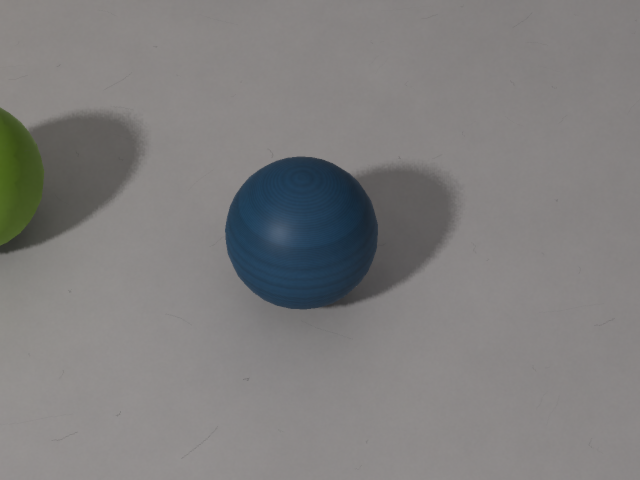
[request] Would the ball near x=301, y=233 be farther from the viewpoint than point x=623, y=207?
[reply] No.
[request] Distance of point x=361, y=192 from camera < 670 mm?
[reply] Yes.
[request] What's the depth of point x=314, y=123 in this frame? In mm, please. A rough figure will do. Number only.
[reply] 491
